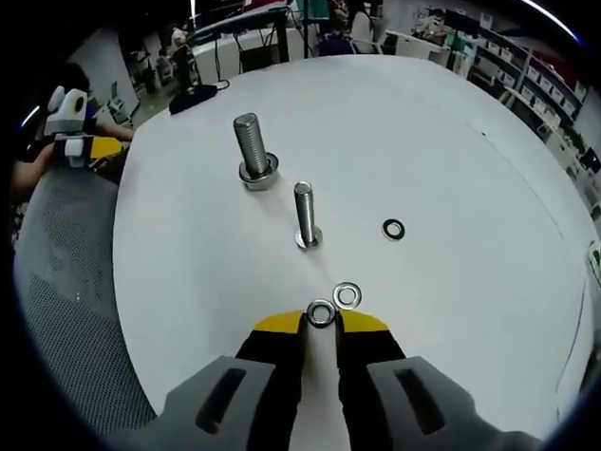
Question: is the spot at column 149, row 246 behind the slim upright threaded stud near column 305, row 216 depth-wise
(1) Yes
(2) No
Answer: (1) Yes

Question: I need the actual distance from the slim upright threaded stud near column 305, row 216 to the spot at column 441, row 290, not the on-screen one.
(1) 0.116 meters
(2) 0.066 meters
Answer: (1) 0.116 meters

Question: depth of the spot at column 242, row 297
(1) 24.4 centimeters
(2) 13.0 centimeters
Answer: (2) 13.0 centimeters

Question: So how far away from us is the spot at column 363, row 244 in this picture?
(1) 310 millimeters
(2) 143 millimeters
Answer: (2) 143 millimeters

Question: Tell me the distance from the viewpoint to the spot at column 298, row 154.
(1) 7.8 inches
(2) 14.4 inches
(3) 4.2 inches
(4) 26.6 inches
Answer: (1) 7.8 inches

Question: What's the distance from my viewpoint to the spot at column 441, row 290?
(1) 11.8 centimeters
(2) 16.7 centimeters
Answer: (1) 11.8 centimeters

